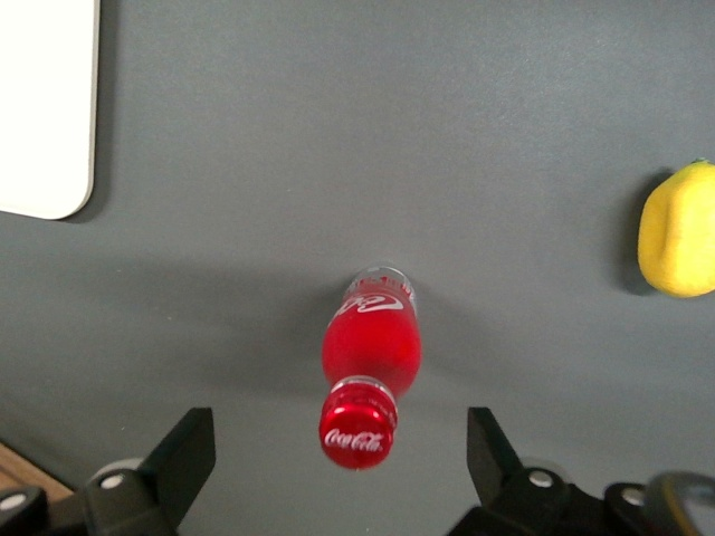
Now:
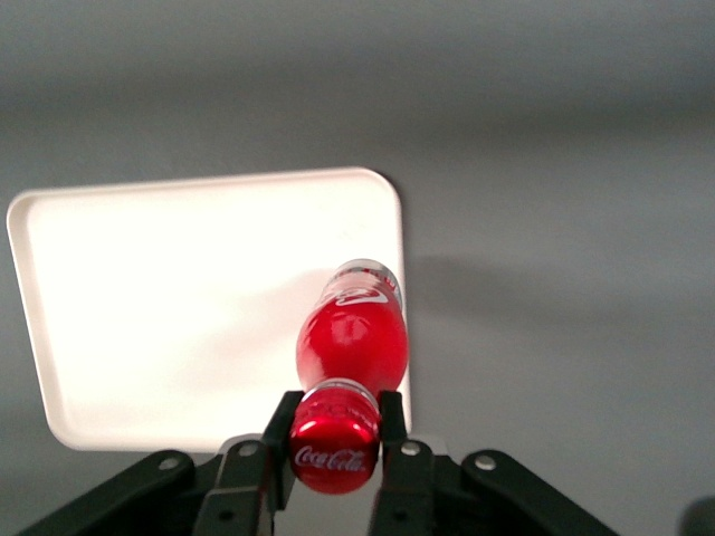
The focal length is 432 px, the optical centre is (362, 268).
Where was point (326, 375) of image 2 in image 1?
moved
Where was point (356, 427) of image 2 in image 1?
moved
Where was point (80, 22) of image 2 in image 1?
out of view
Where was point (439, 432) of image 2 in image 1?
[132, 214]
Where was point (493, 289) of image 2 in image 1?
[216, 29]
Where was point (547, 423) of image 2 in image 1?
[261, 226]
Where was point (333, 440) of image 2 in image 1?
moved
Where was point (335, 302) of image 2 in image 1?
moved
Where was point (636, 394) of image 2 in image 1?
[369, 207]
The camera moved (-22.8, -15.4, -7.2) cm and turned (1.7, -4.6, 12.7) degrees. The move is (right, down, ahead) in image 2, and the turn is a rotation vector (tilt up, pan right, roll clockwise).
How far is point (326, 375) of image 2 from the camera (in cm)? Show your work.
Match in image 1: it moved, so can't triangulate
Depth ≈ 15.9 cm
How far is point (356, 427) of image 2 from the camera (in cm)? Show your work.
Match in image 1: it moved, so can't triangulate
Depth ≈ 11.9 cm
